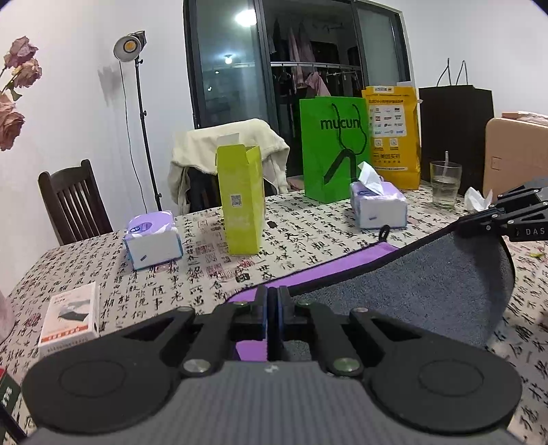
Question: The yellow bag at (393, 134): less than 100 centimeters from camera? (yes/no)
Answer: yes

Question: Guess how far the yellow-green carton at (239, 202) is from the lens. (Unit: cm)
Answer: 40 centimeters

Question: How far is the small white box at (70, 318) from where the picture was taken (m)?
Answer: 0.25 meters

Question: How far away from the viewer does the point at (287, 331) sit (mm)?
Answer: 90 millimeters

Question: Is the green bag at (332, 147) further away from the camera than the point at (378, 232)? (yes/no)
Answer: yes

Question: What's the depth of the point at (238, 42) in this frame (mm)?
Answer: 1721 millimeters

